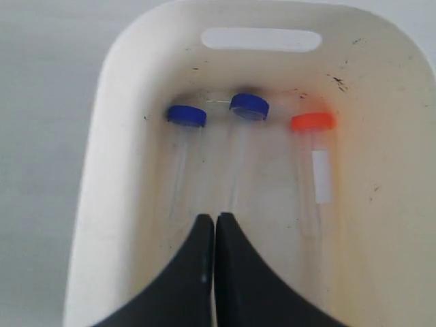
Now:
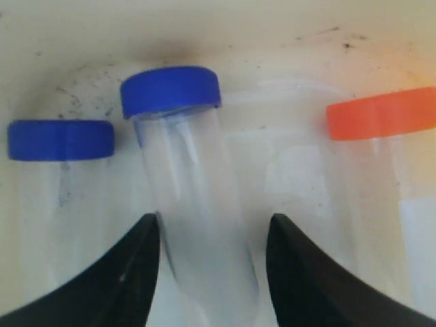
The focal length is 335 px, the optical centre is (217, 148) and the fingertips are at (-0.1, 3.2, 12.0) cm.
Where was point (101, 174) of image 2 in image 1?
[199, 134]
